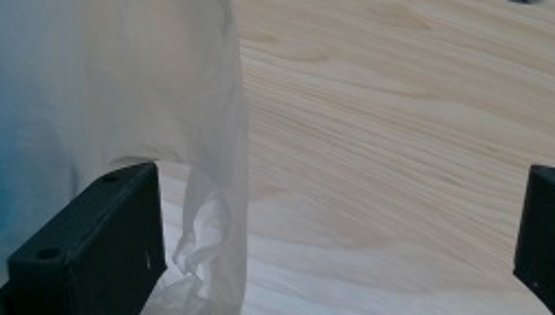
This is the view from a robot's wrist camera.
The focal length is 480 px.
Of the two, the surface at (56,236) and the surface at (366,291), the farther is the surface at (366,291).
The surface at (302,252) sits 19 cm from the camera.
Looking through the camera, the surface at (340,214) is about 21 cm away.
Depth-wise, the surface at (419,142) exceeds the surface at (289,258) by 4 cm.
